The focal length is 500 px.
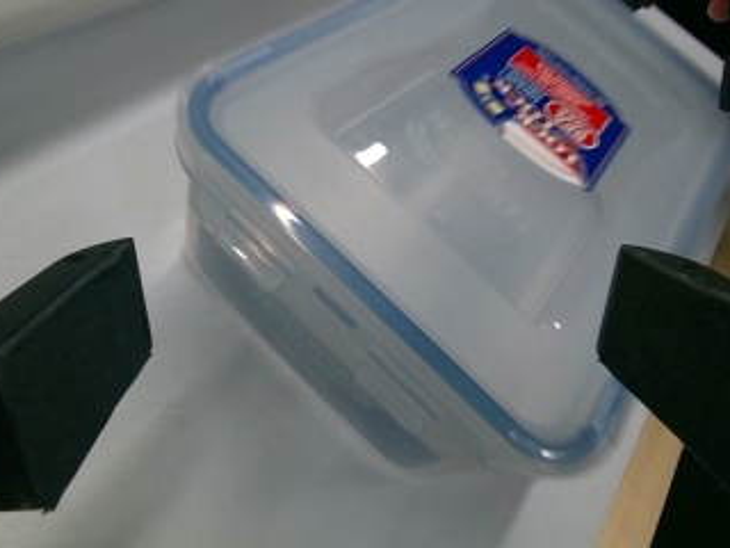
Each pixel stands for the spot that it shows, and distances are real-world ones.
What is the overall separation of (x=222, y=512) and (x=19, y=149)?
0.134 m

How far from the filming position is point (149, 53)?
19.8cm

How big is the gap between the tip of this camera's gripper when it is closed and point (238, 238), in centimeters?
3.5

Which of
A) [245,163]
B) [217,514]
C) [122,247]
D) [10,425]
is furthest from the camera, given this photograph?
[217,514]

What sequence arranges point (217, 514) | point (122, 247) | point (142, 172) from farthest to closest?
point (142, 172) > point (217, 514) > point (122, 247)

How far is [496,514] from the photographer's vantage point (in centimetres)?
16.3

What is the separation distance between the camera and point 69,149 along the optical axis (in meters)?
0.166

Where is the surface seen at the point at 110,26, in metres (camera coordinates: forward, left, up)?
(0.198, 0.105, 0.102)

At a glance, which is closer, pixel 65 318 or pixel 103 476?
pixel 65 318

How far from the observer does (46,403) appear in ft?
0.205

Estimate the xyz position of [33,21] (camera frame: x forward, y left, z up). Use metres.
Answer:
(0.172, 0.120, 0.091)

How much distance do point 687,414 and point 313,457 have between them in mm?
103

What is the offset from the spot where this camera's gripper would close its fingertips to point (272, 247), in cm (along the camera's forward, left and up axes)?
(-0.4, 2.4, 0.8)

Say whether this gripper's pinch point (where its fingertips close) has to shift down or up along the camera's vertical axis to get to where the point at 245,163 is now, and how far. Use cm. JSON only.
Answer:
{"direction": "up", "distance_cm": 2.6}

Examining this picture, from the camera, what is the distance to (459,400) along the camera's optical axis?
0.329 feet

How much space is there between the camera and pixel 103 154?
170mm

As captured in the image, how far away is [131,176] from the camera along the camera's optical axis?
0.558ft

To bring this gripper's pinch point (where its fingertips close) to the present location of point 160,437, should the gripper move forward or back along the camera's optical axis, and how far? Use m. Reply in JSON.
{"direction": "forward", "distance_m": 0.024}

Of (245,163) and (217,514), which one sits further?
(217,514)

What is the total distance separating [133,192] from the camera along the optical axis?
16.7cm

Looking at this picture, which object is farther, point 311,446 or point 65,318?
point 311,446

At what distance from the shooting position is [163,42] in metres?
0.204

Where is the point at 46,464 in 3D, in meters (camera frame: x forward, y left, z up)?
(0.062, 0.042, -0.025)

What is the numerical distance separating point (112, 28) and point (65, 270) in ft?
0.551

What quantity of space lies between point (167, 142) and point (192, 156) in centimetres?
8.5

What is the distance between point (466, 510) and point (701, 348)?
108 mm
